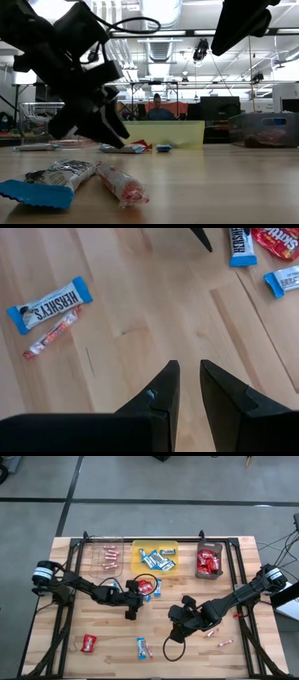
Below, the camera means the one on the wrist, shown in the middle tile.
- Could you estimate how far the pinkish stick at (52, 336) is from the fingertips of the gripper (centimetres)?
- Approximately 20.1 cm.
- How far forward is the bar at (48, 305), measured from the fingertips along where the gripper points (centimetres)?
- 14.3 cm from the fingertips.
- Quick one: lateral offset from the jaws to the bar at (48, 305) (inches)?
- My estimate is 6.3 in to the left.
